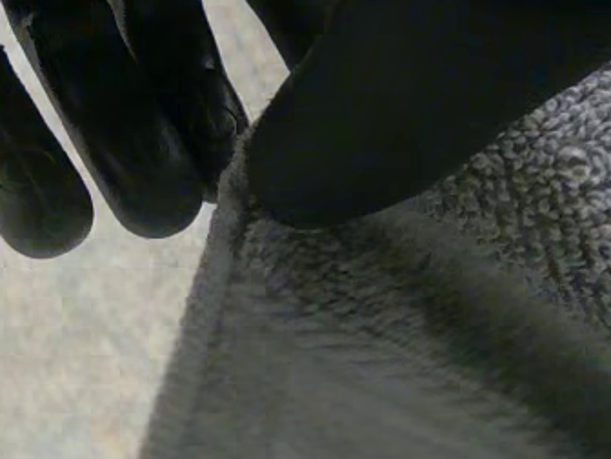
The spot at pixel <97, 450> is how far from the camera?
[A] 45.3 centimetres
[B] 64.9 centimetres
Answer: B
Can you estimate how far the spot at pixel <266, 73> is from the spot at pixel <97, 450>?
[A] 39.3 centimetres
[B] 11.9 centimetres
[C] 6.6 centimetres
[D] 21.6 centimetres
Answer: A
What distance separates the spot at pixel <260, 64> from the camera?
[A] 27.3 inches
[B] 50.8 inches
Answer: A
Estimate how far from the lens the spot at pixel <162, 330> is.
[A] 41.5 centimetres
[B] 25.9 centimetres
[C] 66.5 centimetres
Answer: C
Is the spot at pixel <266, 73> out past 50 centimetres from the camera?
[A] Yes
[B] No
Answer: A
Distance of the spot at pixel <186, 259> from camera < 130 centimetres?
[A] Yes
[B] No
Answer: A
